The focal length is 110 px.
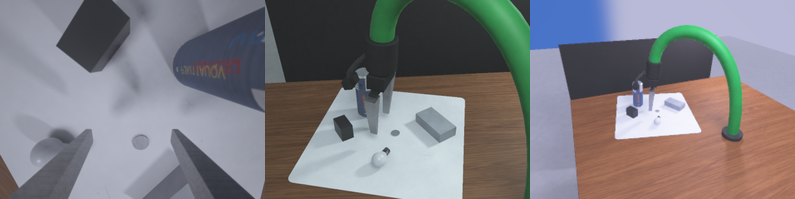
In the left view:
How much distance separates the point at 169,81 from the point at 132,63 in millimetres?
50

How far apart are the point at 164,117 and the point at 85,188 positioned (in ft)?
0.561

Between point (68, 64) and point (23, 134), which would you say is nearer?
point (68, 64)

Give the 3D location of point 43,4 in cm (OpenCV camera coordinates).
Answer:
(-8.9, -9.5, 11.3)

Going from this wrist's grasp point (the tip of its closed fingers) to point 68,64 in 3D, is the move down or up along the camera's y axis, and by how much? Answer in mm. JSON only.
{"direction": "up", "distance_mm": 76}

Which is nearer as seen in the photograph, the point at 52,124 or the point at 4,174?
the point at 52,124

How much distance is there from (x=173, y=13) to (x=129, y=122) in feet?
0.438

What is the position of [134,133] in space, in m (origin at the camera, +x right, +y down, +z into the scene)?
(0.003, 0.047, 0.156)

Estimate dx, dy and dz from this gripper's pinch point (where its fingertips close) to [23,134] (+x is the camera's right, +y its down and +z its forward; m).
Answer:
(-0.146, 0.012, 0.038)

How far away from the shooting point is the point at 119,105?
145 mm

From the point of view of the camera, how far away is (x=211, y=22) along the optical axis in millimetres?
121

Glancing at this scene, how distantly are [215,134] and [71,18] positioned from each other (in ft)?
0.746

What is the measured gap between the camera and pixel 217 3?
116 mm

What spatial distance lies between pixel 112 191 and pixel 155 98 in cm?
16.9

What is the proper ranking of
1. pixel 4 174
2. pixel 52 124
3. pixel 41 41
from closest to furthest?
1. pixel 41 41
2. pixel 52 124
3. pixel 4 174

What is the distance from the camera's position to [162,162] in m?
0.171

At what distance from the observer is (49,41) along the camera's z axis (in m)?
0.123

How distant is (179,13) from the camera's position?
0.387ft

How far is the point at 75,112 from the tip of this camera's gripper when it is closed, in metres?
0.081

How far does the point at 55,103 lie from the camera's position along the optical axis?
0.465 feet

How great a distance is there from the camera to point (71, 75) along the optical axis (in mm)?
133

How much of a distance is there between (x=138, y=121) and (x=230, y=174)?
6.91 inches

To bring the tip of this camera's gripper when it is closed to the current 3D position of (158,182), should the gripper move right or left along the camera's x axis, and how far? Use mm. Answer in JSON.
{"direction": "right", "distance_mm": 43}

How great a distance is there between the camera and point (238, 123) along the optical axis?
156 mm

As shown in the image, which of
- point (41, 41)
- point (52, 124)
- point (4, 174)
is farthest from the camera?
point (4, 174)

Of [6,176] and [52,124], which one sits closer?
[52,124]

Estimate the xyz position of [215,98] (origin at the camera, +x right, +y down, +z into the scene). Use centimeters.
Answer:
(10.5, -0.1, 14.5)
